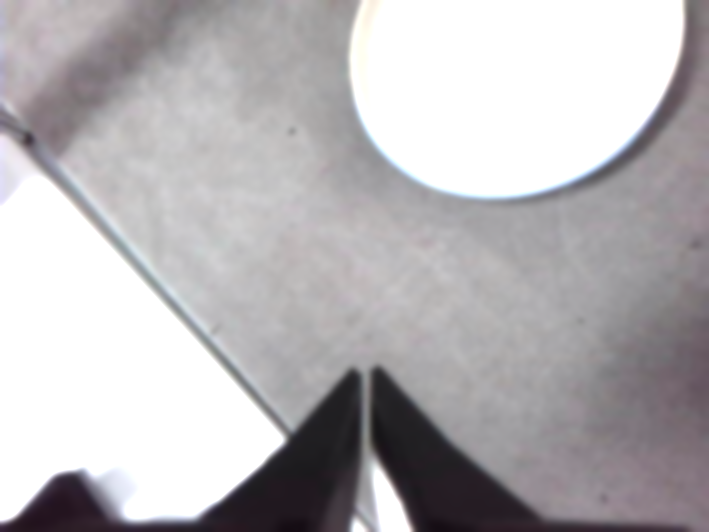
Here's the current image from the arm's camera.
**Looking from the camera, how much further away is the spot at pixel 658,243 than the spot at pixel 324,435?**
~20.8 centimetres

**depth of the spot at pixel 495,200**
~32.8 centimetres

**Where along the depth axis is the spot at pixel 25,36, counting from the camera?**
~47.3 centimetres

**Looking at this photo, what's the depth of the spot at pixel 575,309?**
~30.0 centimetres

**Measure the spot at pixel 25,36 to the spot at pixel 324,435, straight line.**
~55.5 centimetres

